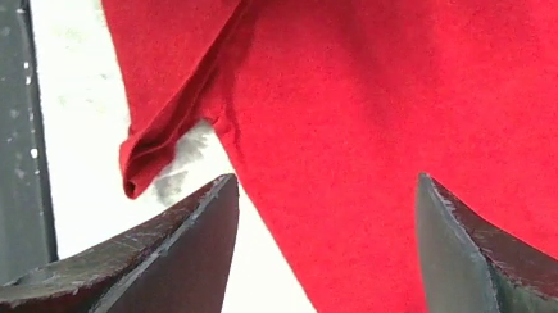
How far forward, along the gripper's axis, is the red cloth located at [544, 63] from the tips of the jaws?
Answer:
Around 0.139 m
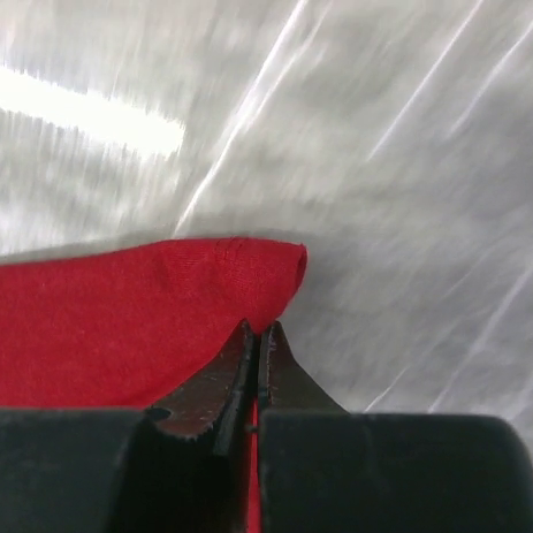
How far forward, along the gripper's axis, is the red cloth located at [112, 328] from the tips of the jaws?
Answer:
Around 0.007 m
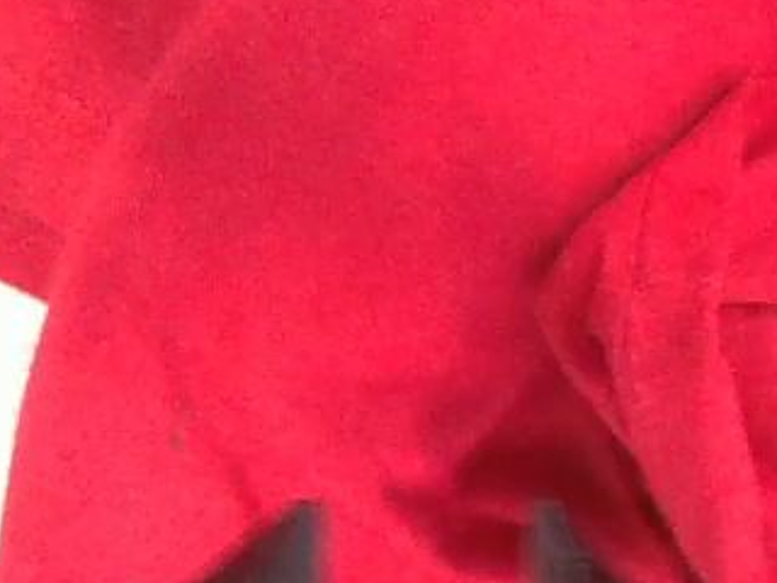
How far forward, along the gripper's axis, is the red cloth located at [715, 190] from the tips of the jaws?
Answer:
Around 0.058 m
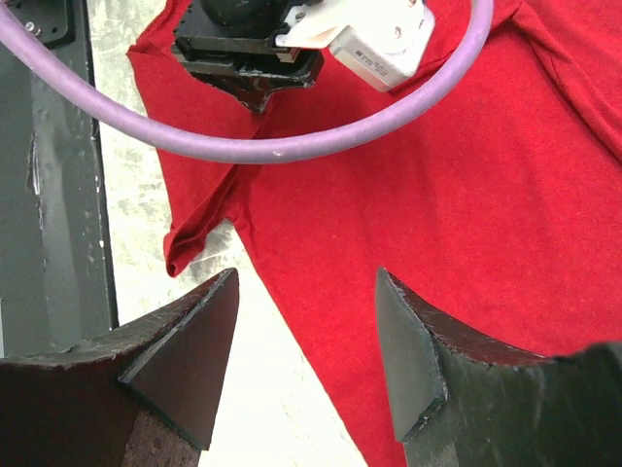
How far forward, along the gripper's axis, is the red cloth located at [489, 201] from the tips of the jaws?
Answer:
Around 0.122 m
